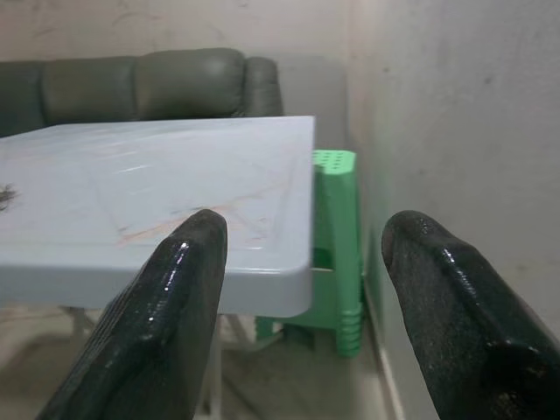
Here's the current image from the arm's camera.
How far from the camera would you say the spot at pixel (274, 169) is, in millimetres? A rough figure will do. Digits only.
470
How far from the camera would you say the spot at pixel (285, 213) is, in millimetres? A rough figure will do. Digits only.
330
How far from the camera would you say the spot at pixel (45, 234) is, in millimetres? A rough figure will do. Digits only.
314
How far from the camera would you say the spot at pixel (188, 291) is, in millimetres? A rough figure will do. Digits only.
65
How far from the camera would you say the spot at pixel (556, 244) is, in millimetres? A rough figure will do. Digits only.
322
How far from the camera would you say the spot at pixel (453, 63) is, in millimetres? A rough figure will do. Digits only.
532
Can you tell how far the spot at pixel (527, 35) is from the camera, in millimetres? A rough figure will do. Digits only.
362
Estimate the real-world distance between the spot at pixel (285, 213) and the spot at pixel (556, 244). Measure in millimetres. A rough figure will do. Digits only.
249
